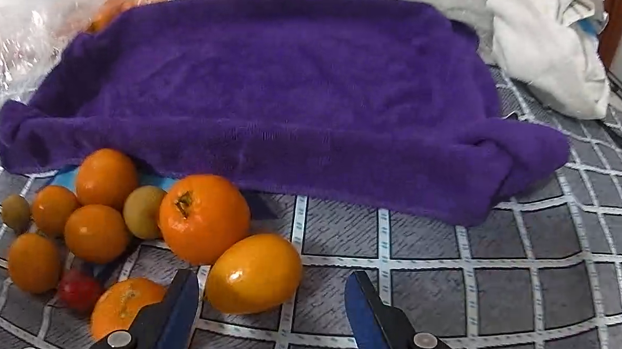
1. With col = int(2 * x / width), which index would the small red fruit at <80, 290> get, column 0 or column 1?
Column 0
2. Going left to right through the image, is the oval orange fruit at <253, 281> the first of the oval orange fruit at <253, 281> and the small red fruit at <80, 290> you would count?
No
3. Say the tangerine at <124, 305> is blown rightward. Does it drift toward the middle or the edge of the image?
The middle
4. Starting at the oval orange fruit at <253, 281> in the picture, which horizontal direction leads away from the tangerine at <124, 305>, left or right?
Right
